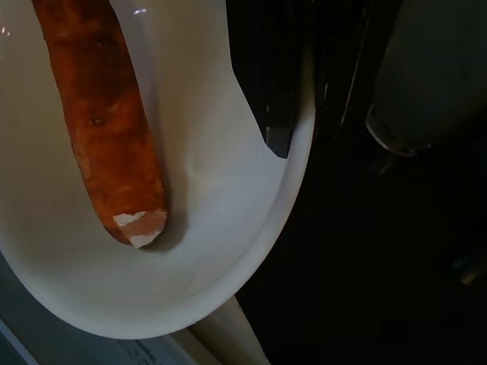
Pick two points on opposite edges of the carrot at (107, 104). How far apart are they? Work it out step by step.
True size ≈ 3.0 cm
Opposite edges: (65, 117), (139, 96)
Size in the image = sqrt((139 - 65)^2 + (117 - 96)^2) = 77 px
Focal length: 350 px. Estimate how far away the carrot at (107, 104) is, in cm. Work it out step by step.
Depth = focal length * true size / size in the image = 350 * 3.0 / 77 = 13.6 cm
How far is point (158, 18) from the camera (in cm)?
14.7
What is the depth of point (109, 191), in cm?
13.6
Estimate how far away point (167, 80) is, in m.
0.15
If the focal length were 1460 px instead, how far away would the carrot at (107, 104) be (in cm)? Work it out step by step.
Depth = focal length * true size / size in the image = 1460 * 3.0 / 77 = 56.9 cm
